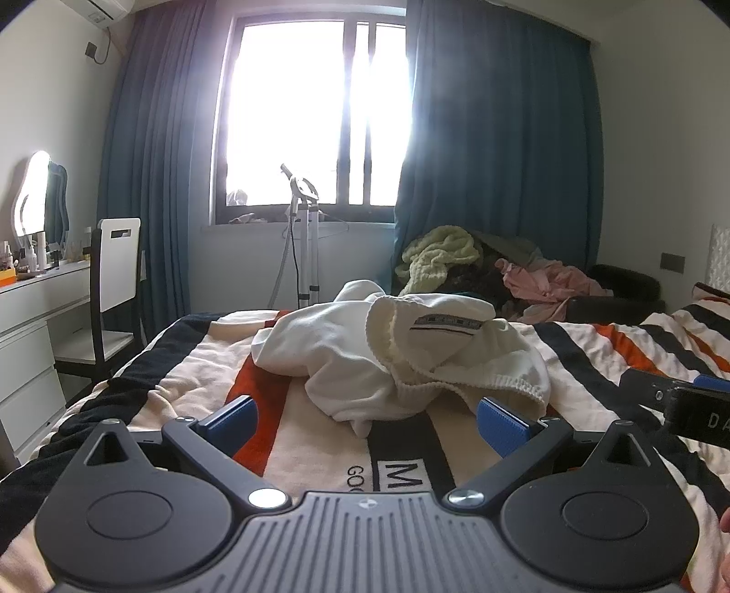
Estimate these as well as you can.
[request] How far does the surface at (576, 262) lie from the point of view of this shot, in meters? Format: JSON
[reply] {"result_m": 1.98}
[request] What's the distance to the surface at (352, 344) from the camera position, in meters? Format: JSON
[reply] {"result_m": 0.51}
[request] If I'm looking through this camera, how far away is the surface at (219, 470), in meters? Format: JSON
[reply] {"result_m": 0.07}
